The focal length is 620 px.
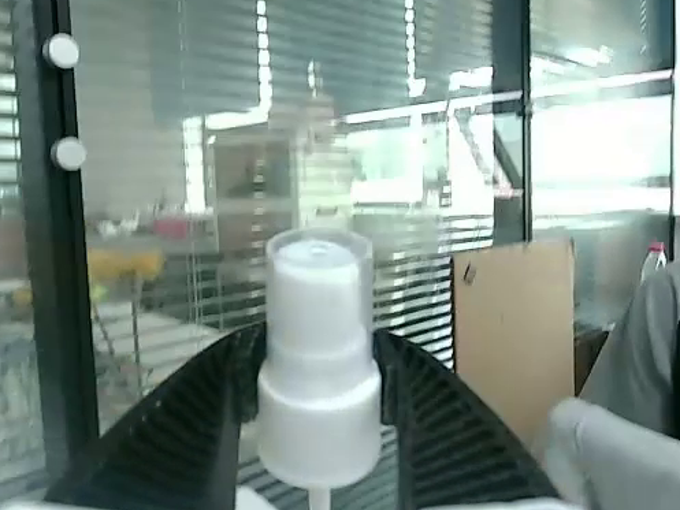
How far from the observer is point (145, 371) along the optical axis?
2.302ft

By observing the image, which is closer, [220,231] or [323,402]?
[323,402]

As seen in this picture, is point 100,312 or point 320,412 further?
point 100,312

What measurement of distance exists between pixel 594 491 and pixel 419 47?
0.746m

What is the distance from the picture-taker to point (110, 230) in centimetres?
65.3

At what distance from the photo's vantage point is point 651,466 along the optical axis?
0.446 meters

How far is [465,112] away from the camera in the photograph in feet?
3.717

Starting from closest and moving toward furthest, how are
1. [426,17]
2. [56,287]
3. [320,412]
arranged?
[320,412]
[56,287]
[426,17]

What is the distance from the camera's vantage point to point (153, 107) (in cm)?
67.3

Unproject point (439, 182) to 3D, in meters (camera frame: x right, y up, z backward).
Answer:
(0.179, 0.130, -1.101)

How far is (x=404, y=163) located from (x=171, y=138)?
437 millimetres

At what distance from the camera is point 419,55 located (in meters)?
1.010

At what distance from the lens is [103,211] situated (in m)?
0.645

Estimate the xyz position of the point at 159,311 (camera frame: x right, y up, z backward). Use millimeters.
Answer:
(-207, -64, -708)

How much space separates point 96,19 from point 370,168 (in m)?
0.455

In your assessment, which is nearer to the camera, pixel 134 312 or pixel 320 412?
pixel 320 412

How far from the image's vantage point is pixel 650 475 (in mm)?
446

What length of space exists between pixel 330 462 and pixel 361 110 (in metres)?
0.839

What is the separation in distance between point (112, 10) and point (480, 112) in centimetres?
74.4

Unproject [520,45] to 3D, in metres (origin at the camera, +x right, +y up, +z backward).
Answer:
(0.366, 0.424, -1.245)

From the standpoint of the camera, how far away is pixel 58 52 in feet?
1.877

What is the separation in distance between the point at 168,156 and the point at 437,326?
24.39 inches

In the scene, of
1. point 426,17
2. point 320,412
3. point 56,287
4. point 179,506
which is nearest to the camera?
point 179,506
